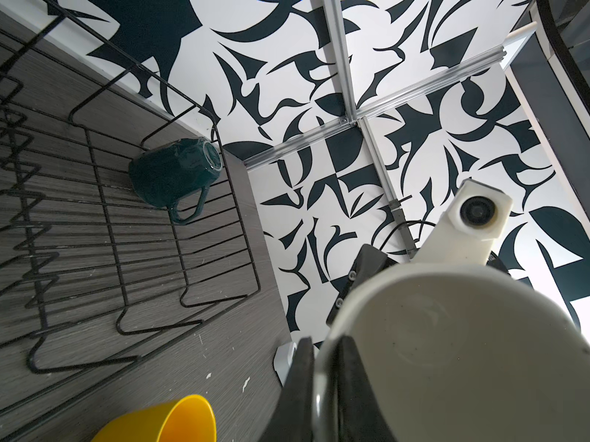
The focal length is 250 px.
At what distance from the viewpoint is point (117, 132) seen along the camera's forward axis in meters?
0.44

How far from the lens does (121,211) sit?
40.0 cm

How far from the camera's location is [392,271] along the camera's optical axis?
0.10m

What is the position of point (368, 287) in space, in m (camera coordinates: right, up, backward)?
(0.029, -0.024, -0.094)

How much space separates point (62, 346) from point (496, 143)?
1.05 m

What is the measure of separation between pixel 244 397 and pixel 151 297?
27.9cm

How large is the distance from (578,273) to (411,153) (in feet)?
1.90

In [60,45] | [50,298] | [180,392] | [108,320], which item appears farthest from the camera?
[60,45]

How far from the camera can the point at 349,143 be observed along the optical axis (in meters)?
0.87

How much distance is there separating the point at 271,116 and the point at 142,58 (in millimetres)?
347

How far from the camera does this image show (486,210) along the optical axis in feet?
0.51

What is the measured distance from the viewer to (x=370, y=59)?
635mm

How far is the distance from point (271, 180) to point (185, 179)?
22.56 inches

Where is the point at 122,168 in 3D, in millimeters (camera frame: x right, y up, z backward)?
(-271, 80, -427)

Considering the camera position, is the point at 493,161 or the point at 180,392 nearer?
the point at 180,392

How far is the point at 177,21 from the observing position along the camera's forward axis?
440 mm

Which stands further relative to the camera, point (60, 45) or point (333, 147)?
point (333, 147)

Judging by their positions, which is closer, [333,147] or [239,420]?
[239,420]

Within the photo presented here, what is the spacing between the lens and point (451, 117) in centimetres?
76.9

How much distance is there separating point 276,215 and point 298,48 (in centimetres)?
52.0

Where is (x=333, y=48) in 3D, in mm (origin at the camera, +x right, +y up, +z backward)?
(95, 391, -573)

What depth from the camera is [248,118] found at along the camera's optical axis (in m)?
0.74

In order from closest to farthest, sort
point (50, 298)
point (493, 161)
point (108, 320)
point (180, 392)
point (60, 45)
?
point (50, 298) < point (108, 320) < point (180, 392) < point (60, 45) < point (493, 161)
